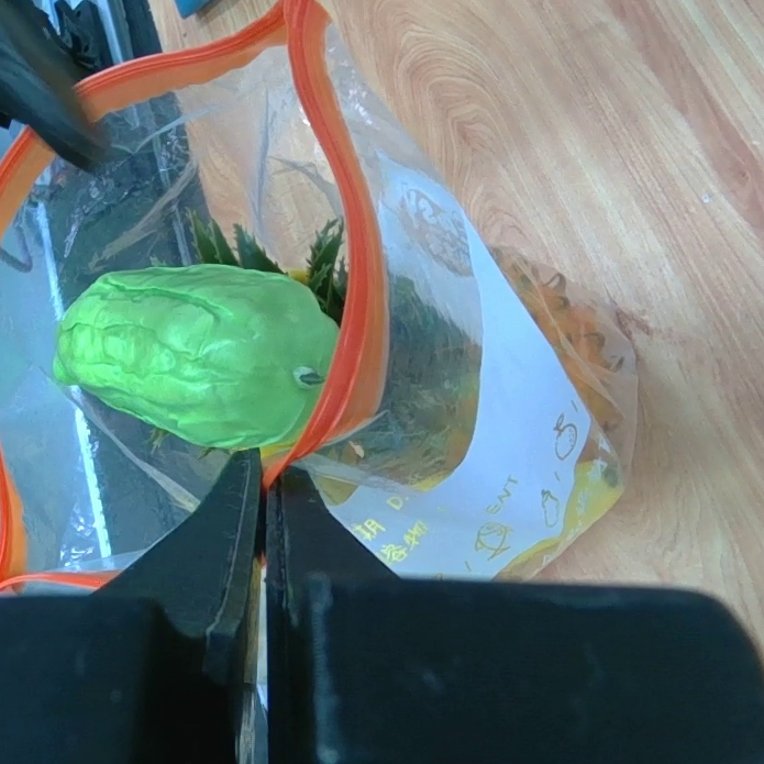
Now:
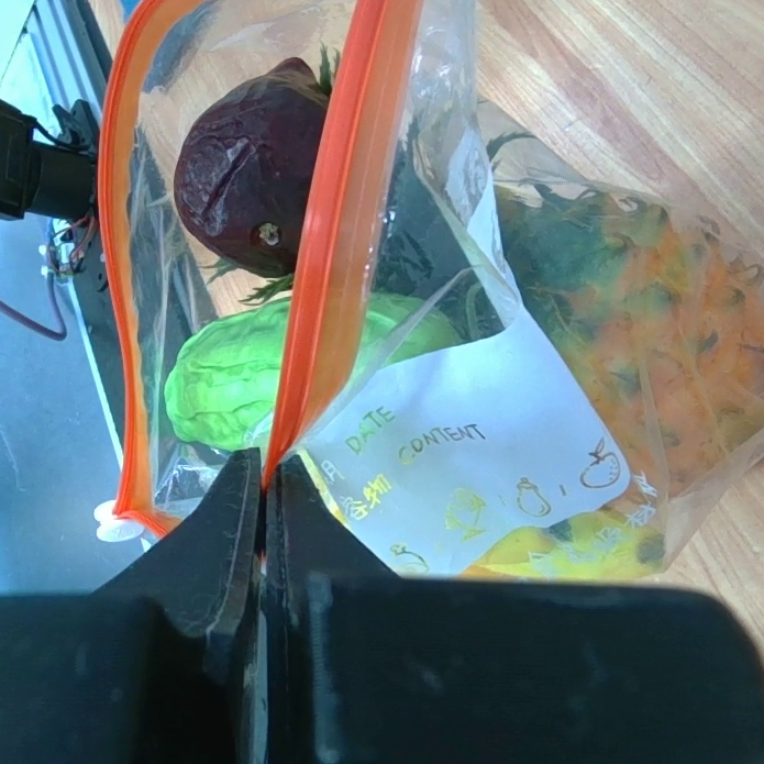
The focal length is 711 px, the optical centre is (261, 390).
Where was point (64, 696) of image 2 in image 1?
on the gripper
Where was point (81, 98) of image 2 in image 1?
[90, 1]
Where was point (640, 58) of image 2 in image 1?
out of view
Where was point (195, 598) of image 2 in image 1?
on the gripper
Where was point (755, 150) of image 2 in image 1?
out of view
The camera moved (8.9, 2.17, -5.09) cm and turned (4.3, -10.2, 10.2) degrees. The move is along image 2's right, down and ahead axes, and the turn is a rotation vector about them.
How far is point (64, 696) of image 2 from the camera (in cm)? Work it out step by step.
Same point in image 1: it moves with the camera, so can't triangulate
Depth ~ 3.2 cm
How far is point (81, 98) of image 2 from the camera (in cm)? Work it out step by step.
Same point in image 1: (90, 1)
Lens distortion: small
With the camera's turn undone = (90, 1) rotated by (-4.3, 10.2, -10.2) degrees = (166, 102)
Disparity in x = 166 - 81 = 85 px
Pixels from centre = 166 - 261 = -95 px
Depth = (focal length * move right - pixels from centre * move ahead) / disparity = (711 * 8.9 - (-95) * (-5.09)) / 85 = (6327.9 - 483.55) / 85 = 5844.35 / 85 = 68.8 cm
